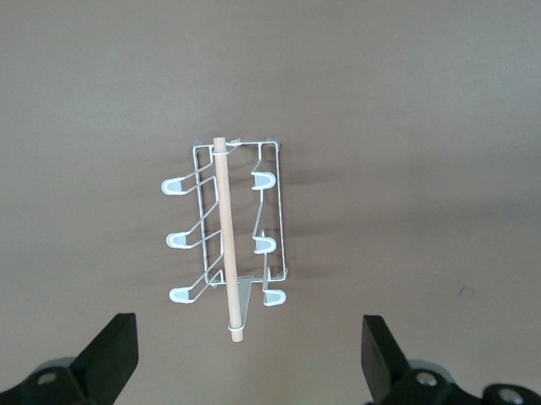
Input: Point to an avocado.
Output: Not in this picture
Input: Quick one: the spot at pixel <295, 144> or the holder, which is farther out from the camera?
Output: The spot at pixel <295, 144>
